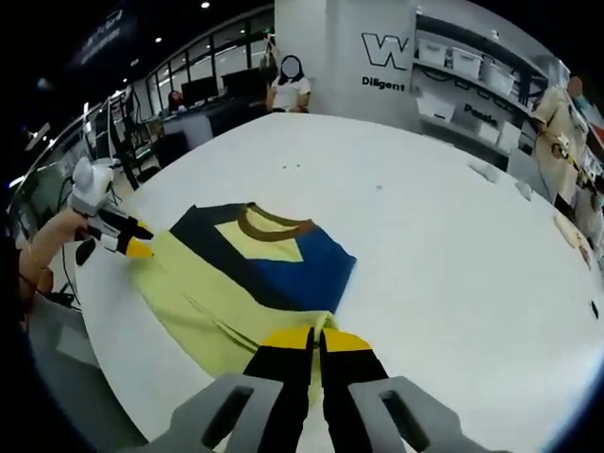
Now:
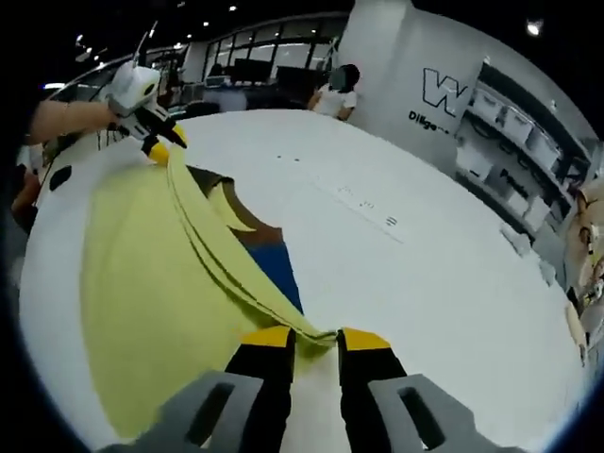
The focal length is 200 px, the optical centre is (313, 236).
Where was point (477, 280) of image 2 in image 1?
[451, 210]
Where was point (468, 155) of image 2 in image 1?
[428, 101]
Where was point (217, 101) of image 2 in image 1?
[180, 130]
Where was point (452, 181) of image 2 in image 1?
[418, 136]
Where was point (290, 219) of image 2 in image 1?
[319, 209]
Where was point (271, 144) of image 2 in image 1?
[271, 159]
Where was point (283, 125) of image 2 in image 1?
[266, 137]
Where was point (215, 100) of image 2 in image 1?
[178, 129]
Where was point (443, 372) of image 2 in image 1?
[441, 267]
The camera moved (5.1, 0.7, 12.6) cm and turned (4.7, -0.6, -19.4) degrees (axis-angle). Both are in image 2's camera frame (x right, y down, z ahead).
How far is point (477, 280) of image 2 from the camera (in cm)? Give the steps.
In image 1: (451, 210)
Lens distortion: too large to triangulate
Depth by eye ≈ 21.8 cm
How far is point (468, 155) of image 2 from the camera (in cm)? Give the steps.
In image 1: (428, 101)
Lens distortion: too large to triangulate
Depth by eye ≈ 132.5 cm
